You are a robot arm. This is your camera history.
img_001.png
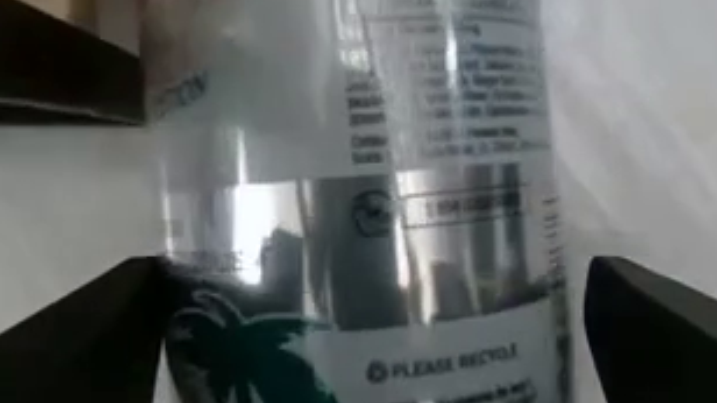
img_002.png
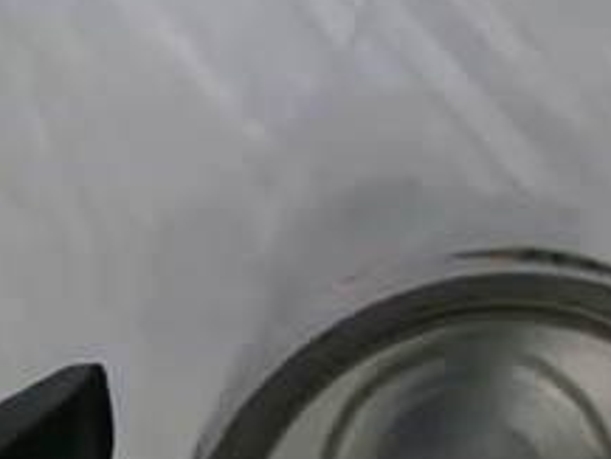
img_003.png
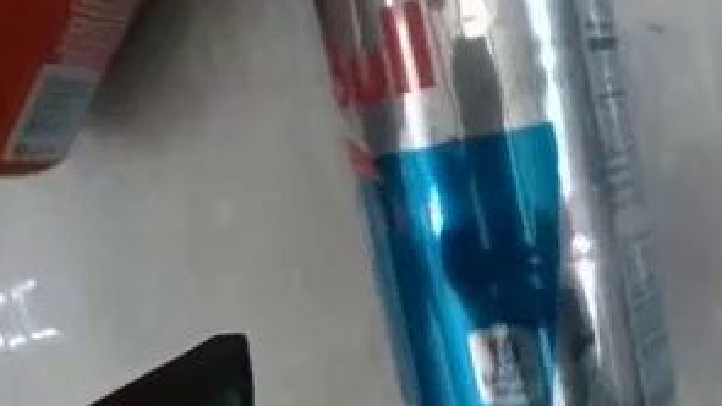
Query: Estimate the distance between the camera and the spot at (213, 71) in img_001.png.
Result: 8.4 cm
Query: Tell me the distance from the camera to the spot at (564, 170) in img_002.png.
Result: 20.0 cm
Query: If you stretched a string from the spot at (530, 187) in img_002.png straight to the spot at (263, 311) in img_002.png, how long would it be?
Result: 6.6 cm
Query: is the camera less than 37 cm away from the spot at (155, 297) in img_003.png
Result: Yes
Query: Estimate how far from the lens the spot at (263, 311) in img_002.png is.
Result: 20.6 cm
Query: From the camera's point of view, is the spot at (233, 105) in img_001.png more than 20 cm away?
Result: No
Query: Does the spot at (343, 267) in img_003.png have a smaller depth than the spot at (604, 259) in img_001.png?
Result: No
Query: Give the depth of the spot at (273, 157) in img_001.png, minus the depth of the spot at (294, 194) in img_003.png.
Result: -11.6 cm
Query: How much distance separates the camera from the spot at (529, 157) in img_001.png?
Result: 9.0 cm
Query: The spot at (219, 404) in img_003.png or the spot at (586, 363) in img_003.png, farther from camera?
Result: The spot at (586, 363) in img_003.png
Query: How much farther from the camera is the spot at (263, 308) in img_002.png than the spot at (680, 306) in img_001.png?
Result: 12.0 cm
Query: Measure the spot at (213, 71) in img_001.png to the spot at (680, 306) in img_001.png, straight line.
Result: 5.8 cm
